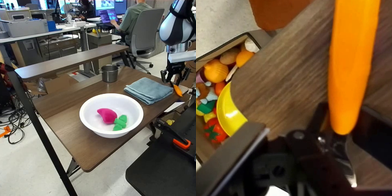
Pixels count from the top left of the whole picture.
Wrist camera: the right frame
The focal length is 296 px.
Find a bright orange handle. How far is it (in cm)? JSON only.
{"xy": [356, 35], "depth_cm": 13.7}
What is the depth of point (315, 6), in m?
0.16
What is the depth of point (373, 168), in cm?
17.2
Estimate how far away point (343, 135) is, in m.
0.16
